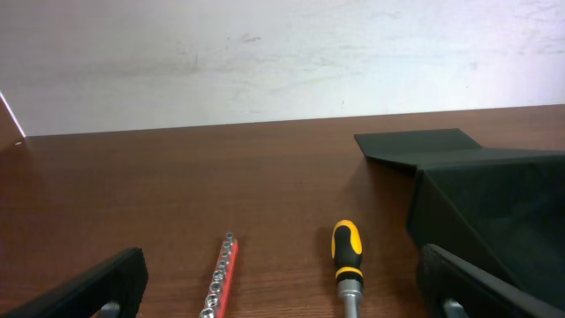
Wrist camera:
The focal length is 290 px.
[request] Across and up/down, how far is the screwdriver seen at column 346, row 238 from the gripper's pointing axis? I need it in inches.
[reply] Right 2.5 inches and down 5.0 inches.
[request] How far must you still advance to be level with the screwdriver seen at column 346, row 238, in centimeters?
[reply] 15.3 centimeters.
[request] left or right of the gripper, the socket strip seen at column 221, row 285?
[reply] Left.
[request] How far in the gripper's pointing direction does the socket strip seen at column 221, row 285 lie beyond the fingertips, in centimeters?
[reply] 11.1 centimeters.
